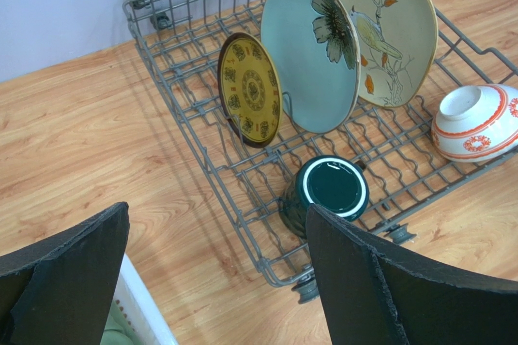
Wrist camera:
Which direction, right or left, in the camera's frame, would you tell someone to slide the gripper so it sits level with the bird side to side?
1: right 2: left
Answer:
1
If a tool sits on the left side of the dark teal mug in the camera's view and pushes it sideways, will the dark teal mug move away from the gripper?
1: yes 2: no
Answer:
1
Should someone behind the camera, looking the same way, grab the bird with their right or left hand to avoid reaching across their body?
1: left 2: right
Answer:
2
